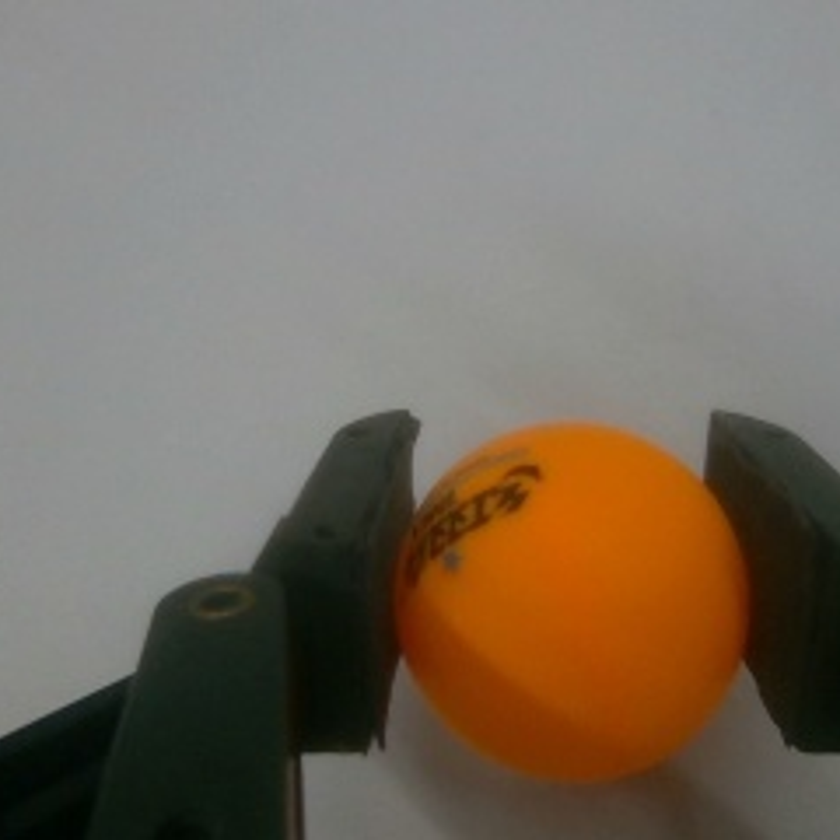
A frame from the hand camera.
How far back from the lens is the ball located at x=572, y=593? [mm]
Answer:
roughly 67 millimetres
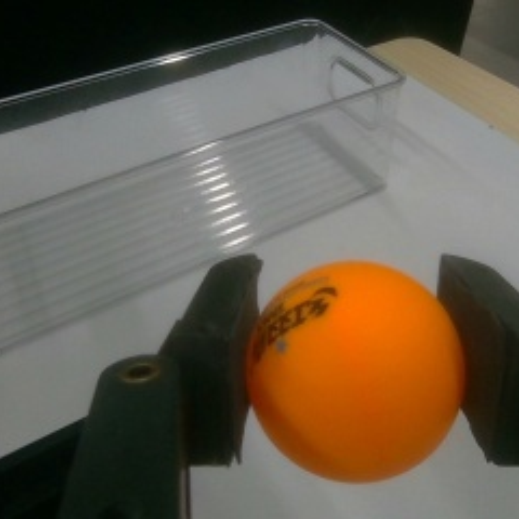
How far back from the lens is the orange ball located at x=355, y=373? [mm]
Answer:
roughly 70 millimetres
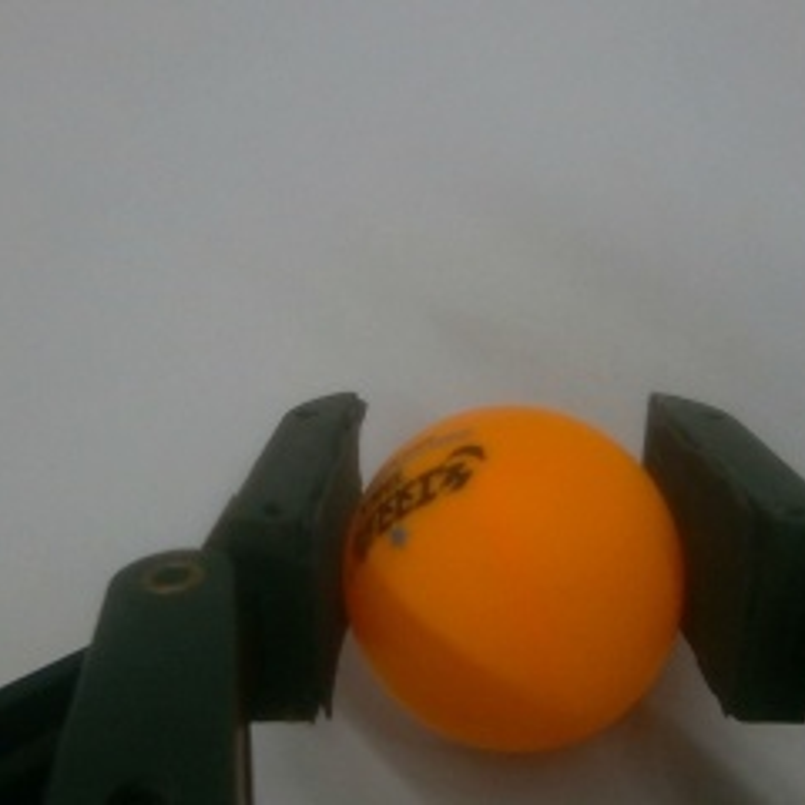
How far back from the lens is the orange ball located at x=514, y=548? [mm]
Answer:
roughly 71 millimetres
